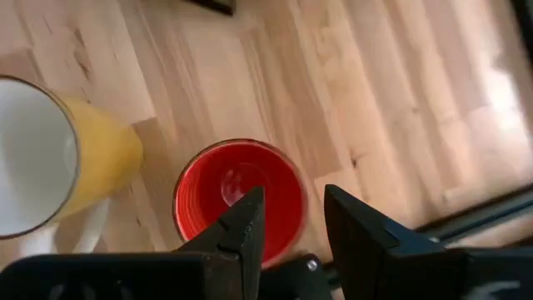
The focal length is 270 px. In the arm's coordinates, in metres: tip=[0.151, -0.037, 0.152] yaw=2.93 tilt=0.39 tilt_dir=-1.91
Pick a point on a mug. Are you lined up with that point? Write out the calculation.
Mug: pixel (71, 152)
Going straight down, the gripper lands at: (273, 172)
Gap right in the picture ≈ -0.122 m
Gap up in the picture ≈ 0.018 m
Picture right, in the arm's axes = (cos(yaw), sin(yaw)) = (cos(2.93), sin(2.93)) = (-0.978, 0.210)
Picture up, in the arm's axes = (-sin(yaw), cos(yaw)) = (-0.210, -0.978)
Move = gap right * picture right + gap up * picture up = -0.122 * (-0.978, 0.210) + 0.018 * (-0.210, -0.978) = (0.116, -0.043) m
Goal = tip + move = (0.151, -0.037) + (0.116, -0.043) = (0.267, -0.080) m
Distance to move = sqrt(0.116^2 + (-0.043)^2) = 0.124 m
Lined up (within 0.02 m)? 0.124 >= 0.02, so no
